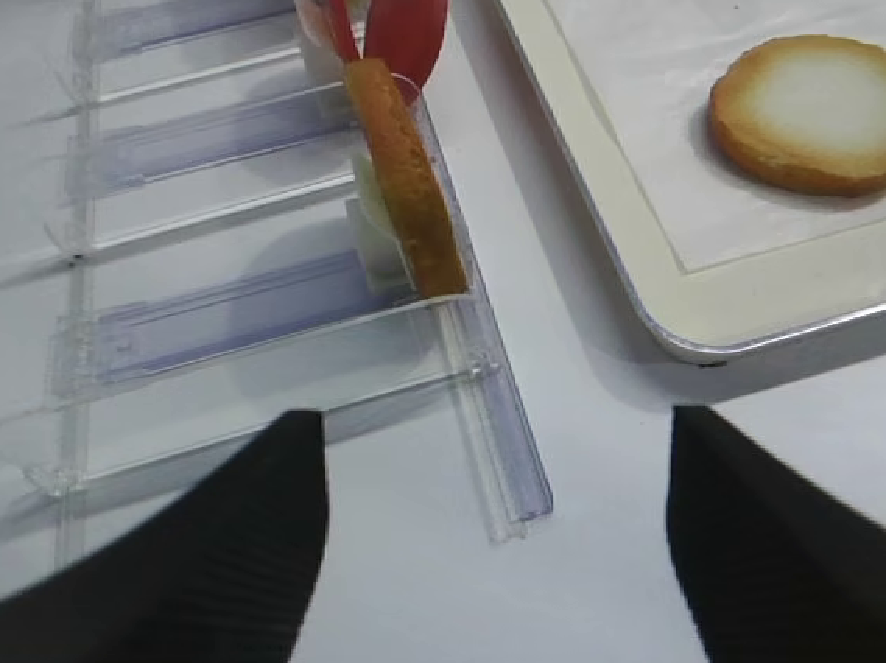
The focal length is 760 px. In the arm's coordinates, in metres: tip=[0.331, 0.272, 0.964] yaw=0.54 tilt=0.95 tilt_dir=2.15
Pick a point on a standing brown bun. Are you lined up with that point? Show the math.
Standing brown bun: pixel (413, 181)
Spot straight below the gripper: (519, 649)
Offset right in the picture: about -0.031 m
Offset up in the picture: about 0.134 m
Picture right, in the arm's axes = (cos(yaw), sin(yaw)) = (cos(0.54), sin(0.54)) = (0.858, 0.514)
Picture up, in the arm's axes = (-sin(yaw), cos(yaw)) = (-0.514, 0.858)
Move = offset right * picture right + offset up * picture up = -0.031 * (0.858, 0.514) + 0.134 * (-0.514, 0.858) = (-0.095, 0.099) m
New position = tip + move = (0.331, 0.272) + (-0.095, 0.099) = (0.236, 0.371) m
Distance to move = sqrt((-0.095)^2 + 0.099^2) = 0.137 m
Lined up (within 0.02 m)? 0.137 >= 0.02, so no
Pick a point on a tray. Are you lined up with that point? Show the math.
Tray: pixel (615, 181)
Spot straight below the gripper: (519, 649)
Offset right in the picture: about 0.054 m
Offset up in the picture: about 0.207 m
Picture right, in the arm's axes = (cos(yaw), sin(yaw)) = (cos(0.54), sin(0.54)) = (0.858, 0.514)
Picture up, in the arm's axes = (-sin(yaw), cos(yaw)) = (-0.514, 0.858)
Move = offset right * picture right + offset up * picture up = 0.054 * (0.858, 0.514) + 0.207 * (-0.514, 0.858) = (-0.060, 0.205) m
New position = tip + move = (0.331, 0.272) + (-0.060, 0.205) = (0.271, 0.477) m
Distance to move = sqrt((-0.060)^2 + 0.205^2) = 0.214 m
Lined up (within 0.02 m)? 0.214 >= 0.02, so no
